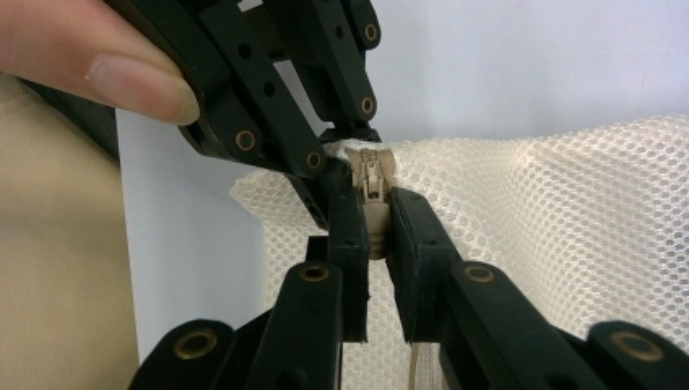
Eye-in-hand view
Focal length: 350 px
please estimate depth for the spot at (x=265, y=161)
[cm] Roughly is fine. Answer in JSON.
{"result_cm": 11}
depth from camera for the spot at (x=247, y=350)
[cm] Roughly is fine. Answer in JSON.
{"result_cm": 6}
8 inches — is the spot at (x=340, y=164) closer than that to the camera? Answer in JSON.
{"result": true}
